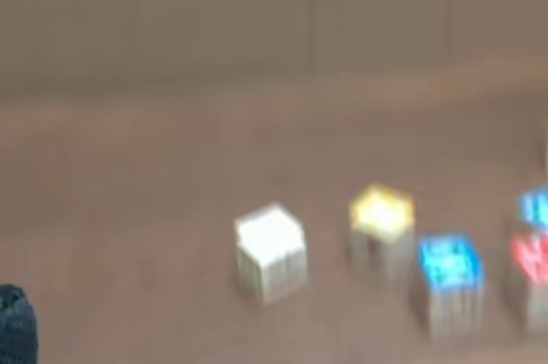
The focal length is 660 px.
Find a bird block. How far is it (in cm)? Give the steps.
Position in the image: (268, 230)
Edges: (267, 208), (275, 300)
Size in pixels = sqrt((275 - 267)^2 + (300 - 208)^2) = 92 px
Real size: about 5.2 cm
Depth = focal length * real size / size in pixels = 660 * 5.2 / 92 = 37.3 cm
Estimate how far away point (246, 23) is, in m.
0.615
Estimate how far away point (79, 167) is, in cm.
48.3
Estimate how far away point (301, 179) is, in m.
0.477
